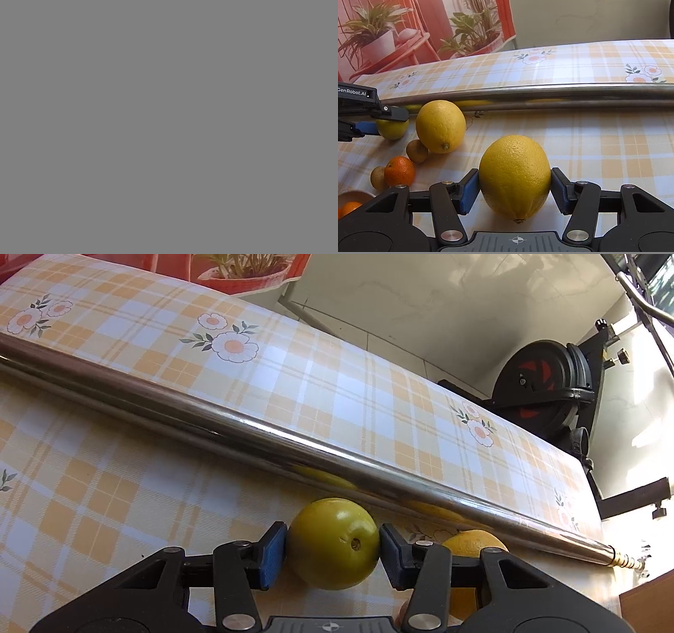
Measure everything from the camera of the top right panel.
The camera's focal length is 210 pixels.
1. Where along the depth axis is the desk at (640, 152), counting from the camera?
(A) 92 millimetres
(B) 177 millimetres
B
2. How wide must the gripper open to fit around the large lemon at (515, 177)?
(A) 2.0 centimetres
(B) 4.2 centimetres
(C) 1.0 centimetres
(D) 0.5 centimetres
B
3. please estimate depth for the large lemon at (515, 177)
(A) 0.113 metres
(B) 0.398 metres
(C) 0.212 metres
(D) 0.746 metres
A
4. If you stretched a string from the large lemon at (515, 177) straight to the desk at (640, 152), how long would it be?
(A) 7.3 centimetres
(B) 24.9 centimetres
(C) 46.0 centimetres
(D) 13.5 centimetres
D
